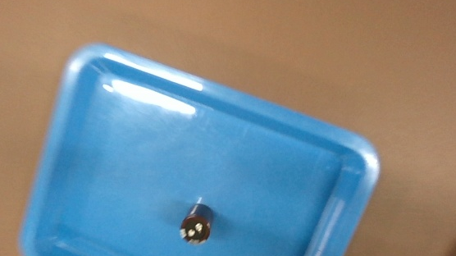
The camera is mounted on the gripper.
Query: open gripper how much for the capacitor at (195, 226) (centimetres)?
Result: 2.8 cm
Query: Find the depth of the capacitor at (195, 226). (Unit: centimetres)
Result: 30.7 cm
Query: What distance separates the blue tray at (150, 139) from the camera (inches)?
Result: 13.8 in
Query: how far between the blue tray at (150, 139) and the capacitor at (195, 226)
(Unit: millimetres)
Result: 109 mm
